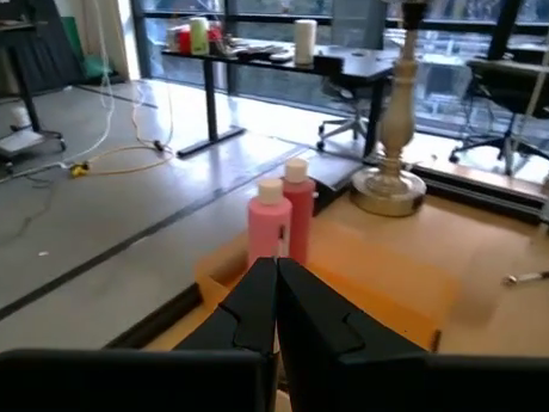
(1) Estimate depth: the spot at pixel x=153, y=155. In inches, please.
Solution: approx. 118.7 inches
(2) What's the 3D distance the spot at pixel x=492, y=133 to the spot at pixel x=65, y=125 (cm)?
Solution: approx. 367.9 centimetres
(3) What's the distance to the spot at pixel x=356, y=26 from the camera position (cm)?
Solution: approx. 295.4 centimetres
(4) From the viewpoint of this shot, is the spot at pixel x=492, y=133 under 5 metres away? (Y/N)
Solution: Y
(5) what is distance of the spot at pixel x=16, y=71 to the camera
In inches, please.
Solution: approx. 111.4 inches
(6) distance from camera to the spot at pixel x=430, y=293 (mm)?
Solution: approx. 526 millimetres
